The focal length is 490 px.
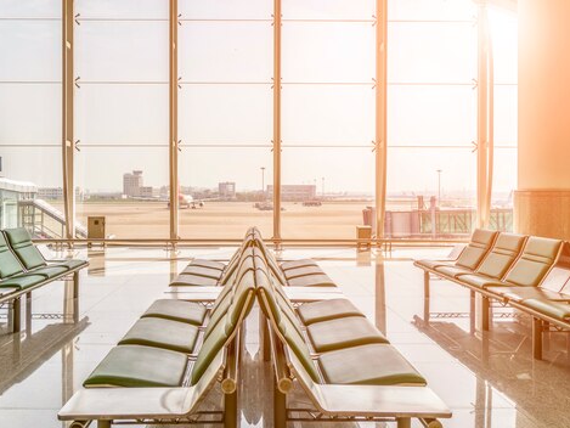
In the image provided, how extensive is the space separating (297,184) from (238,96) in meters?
2.31

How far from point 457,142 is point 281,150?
12.7ft

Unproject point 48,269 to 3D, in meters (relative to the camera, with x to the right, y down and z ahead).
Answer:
(-2.79, 0.65, 5.62)

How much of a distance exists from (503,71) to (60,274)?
9.91m

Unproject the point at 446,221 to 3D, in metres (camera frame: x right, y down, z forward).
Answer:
(3.83, 0.19, 11.92)

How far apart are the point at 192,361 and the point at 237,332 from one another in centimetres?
65

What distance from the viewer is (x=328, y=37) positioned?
36.2 ft

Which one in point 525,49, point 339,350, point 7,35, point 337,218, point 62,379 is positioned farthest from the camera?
point 337,218

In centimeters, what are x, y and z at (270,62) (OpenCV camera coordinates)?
(-33, -332, 1075)

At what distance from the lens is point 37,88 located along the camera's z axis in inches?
408

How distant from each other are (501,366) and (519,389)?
471mm

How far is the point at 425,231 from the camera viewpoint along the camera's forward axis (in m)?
11.6

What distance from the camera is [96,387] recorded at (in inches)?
85.9

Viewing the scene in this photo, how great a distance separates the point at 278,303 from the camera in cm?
262

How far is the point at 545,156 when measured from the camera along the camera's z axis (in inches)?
285

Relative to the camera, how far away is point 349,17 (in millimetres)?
11041

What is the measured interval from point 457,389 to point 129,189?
29.2 ft

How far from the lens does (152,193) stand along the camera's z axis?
1085 centimetres

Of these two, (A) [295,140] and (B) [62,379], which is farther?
(A) [295,140]

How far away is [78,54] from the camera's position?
1051 cm

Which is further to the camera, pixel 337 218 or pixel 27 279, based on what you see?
pixel 337 218

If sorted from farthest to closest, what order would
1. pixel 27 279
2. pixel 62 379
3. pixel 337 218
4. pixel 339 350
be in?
pixel 337 218, pixel 27 279, pixel 62 379, pixel 339 350
